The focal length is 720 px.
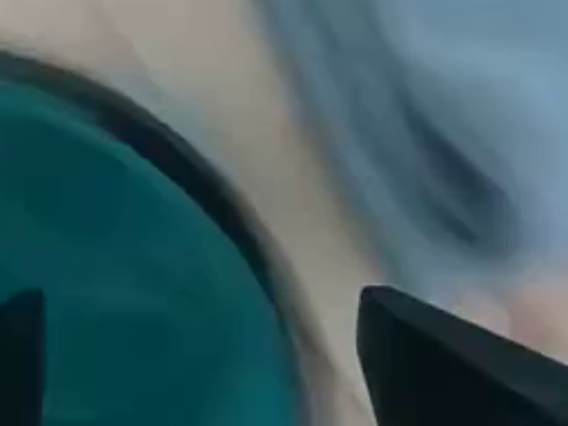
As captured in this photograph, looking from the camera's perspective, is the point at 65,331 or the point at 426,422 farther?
the point at 65,331

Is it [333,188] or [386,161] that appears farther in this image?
[333,188]

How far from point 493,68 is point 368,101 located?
0.03 meters

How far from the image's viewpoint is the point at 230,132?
0.618 feet

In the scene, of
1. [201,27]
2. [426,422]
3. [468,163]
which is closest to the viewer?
[426,422]

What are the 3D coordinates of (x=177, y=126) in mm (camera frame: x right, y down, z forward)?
(-28, -23, 187)

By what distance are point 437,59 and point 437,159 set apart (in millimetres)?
22

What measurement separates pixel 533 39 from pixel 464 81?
17mm

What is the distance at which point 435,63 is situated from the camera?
167 millimetres

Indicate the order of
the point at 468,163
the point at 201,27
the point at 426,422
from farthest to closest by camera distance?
the point at 201,27 > the point at 468,163 > the point at 426,422

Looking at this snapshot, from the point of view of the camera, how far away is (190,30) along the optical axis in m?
0.18

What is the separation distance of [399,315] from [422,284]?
8.2 cm

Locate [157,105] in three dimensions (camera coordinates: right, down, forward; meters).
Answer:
(-0.033, -0.028, 0.185)

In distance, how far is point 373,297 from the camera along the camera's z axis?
10.6cm

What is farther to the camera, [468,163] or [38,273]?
[38,273]

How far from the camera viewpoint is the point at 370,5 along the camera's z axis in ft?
0.56

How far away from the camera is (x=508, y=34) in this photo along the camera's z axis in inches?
6.56

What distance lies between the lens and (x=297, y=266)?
7.80 inches

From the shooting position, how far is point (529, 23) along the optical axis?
16.7cm

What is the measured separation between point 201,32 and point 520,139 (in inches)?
3.04

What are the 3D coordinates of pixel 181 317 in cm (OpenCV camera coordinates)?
(-2.7, 2.8, 19.2)

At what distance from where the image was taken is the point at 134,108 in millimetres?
184
